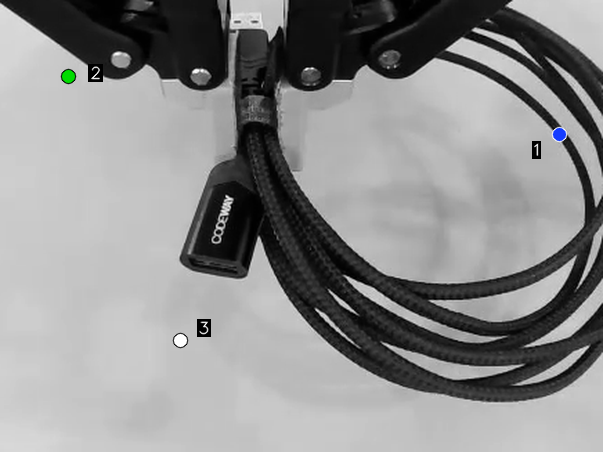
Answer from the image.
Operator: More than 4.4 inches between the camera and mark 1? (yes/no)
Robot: yes
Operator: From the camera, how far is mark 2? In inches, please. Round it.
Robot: 11 inches
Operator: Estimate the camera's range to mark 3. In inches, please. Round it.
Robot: 8 inches
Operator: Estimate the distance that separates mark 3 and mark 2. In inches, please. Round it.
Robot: 7 inches
